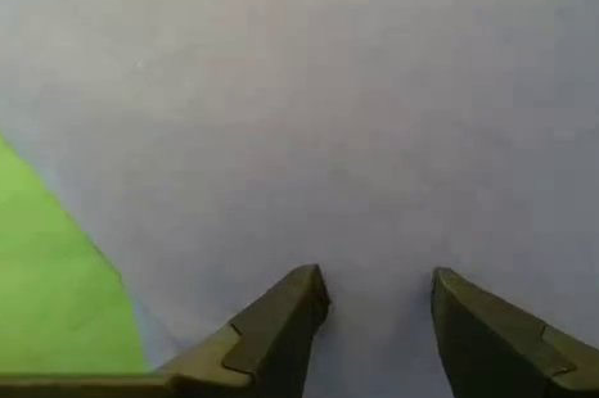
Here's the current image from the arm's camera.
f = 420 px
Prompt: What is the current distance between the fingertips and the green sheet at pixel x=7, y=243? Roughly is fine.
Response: The fingertips are 0.09 meters from the green sheet at pixel x=7, y=243.

